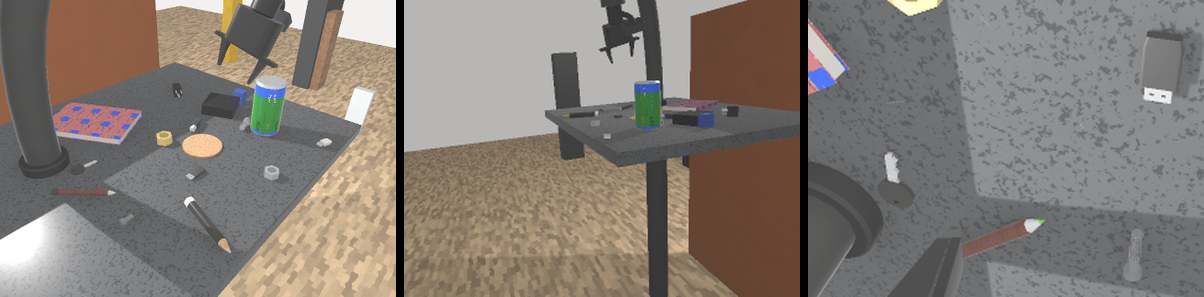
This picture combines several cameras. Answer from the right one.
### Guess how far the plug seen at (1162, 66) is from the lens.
28.2 centimeters.

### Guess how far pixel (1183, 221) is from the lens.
36.0 centimeters.

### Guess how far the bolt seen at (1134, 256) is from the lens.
38.4 centimeters.

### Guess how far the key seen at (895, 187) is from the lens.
43.1 centimeters.

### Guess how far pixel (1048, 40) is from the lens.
30.4 centimeters.

